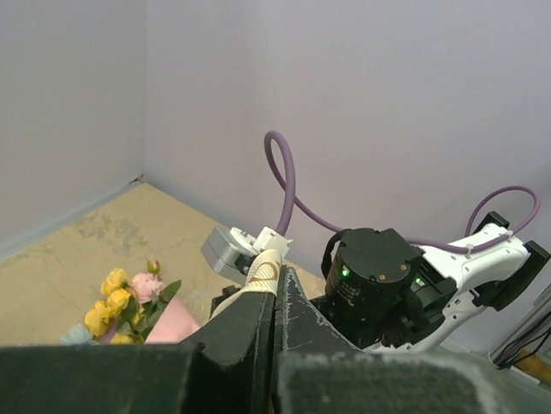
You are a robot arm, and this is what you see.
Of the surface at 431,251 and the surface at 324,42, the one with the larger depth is the surface at 324,42.
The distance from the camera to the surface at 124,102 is 92 centimeters.
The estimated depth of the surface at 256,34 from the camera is 75 centimeters.
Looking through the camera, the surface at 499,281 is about 49 centimeters away.
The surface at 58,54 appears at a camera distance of 72 centimeters.
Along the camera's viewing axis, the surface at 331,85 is 73 centimeters out.
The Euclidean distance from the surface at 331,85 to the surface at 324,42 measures 8 centimeters.
